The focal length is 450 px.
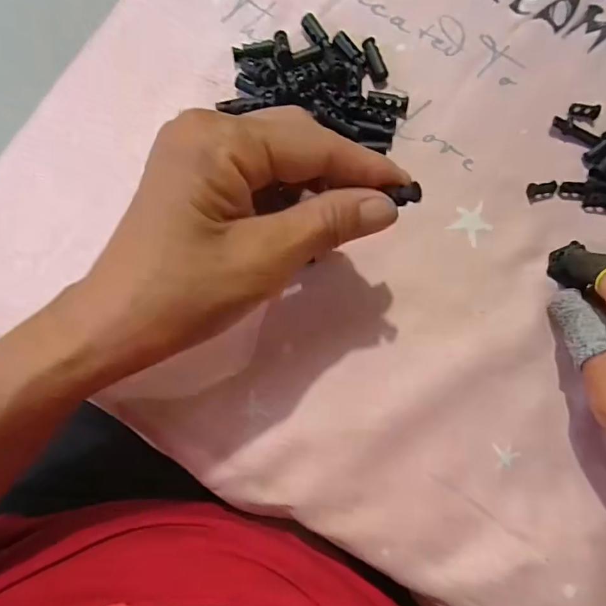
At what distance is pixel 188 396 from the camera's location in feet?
0.775

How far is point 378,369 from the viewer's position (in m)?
0.238

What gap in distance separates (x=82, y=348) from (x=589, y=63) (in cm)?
31.6

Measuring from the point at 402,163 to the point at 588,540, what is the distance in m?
0.221

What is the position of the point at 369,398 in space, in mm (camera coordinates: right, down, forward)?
(36, 51, 236)

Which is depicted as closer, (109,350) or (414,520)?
(109,350)

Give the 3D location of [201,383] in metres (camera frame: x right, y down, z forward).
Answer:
(-0.054, 0.042, 0.237)

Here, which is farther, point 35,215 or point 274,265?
point 35,215

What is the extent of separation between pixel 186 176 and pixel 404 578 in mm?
215

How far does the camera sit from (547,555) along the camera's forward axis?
21.5cm

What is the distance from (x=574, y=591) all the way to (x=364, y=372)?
0.146 meters

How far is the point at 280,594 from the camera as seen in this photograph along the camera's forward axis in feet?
0.725

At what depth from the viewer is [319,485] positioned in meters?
0.228

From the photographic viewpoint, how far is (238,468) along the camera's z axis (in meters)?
0.230

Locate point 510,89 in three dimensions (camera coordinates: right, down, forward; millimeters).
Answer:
(125, -128, 264)

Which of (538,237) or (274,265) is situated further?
(538,237)

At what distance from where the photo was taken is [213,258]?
149mm

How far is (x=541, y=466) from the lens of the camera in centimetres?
22.9

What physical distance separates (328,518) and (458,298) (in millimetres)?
136

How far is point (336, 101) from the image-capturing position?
25.7 cm

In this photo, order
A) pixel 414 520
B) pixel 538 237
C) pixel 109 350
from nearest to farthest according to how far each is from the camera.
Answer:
pixel 109 350
pixel 414 520
pixel 538 237

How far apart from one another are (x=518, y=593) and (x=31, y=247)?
0.312 meters

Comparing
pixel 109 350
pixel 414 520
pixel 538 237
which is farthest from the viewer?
pixel 538 237
